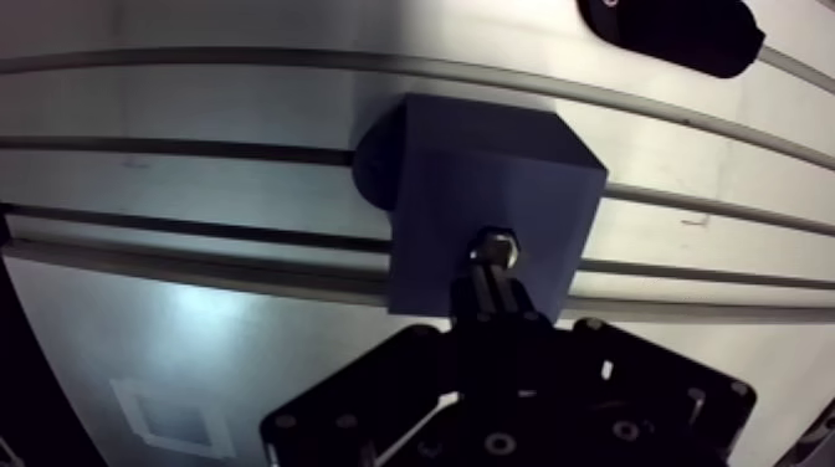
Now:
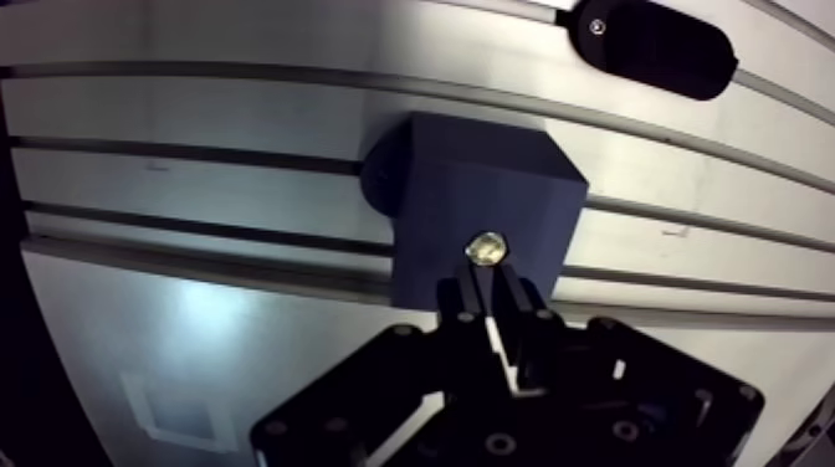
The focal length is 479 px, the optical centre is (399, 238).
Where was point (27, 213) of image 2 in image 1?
[8, 216]
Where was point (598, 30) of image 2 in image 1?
[611, 1]
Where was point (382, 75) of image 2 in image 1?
[373, 54]
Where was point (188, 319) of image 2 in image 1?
[177, 324]
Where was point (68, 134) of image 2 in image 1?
[45, 132]
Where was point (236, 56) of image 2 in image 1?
[215, 40]
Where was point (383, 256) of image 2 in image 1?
[380, 253]
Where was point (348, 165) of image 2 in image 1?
[339, 155]
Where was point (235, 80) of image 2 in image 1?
[214, 66]
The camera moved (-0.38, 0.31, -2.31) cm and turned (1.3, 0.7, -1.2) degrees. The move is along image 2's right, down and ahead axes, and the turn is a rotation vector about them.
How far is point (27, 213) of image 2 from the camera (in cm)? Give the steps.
Match in image 1: (8, 216)
Lens distortion: too large to triangulate
Estimated depth ≈ 27.4 cm
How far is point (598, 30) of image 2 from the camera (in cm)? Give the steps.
Match in image 1: (611, 1)
Lens distortion: too large to triangulate
Estimated depth ≈ 20.8 cm
